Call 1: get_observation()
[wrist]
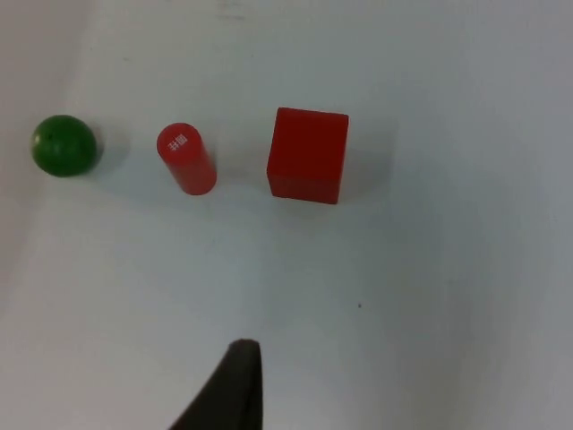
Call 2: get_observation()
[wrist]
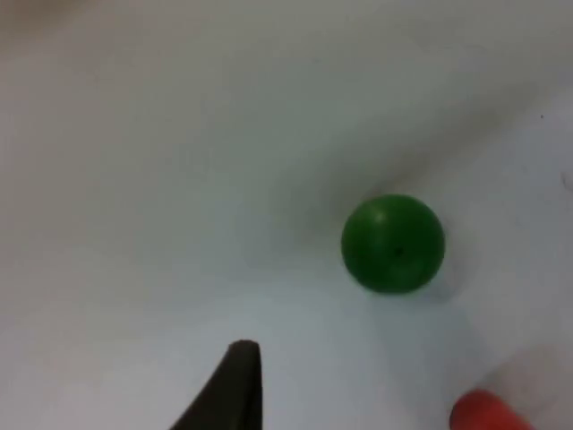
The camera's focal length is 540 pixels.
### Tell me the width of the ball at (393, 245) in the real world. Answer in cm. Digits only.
4

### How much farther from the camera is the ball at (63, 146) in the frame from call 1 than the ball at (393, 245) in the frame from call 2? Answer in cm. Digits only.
16

